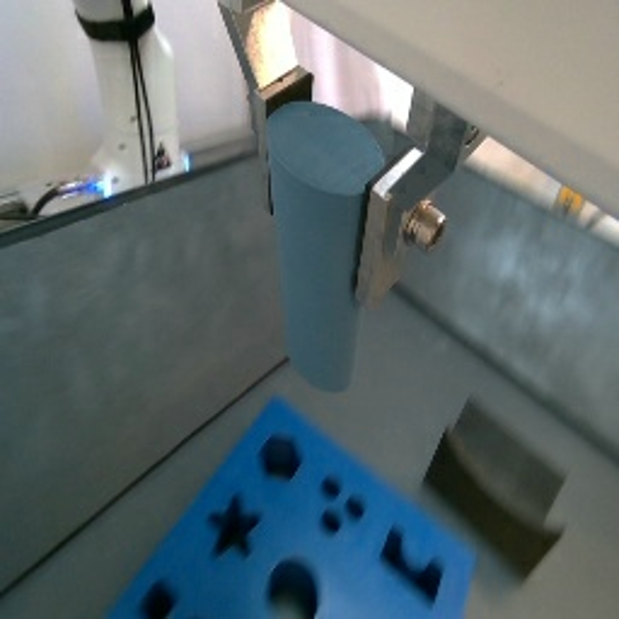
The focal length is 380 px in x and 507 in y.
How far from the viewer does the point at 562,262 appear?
0.566 m

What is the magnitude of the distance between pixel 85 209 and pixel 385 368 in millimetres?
404

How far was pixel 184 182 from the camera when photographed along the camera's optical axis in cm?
45.9

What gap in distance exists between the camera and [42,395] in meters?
0.347

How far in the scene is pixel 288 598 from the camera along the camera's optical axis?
13.54 inches

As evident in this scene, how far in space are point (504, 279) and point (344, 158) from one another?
566mm

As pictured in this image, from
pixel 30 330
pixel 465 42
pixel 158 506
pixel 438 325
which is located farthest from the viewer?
pixel 438 325

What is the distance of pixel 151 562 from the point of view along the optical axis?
305 millimetres

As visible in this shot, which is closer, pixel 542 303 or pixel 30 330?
pixel 30 330

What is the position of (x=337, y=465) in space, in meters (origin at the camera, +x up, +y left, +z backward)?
(-0.116, -0.035, -0.381)

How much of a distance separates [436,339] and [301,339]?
48.9 cm

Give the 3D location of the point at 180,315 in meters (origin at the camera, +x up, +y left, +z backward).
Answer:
(-0.003, 0.141, -0.436)

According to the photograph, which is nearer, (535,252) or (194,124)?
(535,252)

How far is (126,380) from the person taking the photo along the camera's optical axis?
394mm

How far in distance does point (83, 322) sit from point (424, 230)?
367 mm

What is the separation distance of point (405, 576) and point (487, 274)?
400mm

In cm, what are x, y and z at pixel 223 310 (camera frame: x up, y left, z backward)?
(0.1, 9.8, -47.2)

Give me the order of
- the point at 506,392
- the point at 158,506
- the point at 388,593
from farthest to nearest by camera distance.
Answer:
the point at 506,392
the point at 158,506
the point at 388,593

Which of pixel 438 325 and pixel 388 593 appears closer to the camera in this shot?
pixel 388 593

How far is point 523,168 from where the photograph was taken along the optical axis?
665 millimetres

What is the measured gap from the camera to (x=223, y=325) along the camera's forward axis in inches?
18.51

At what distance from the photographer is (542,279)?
0.571 m
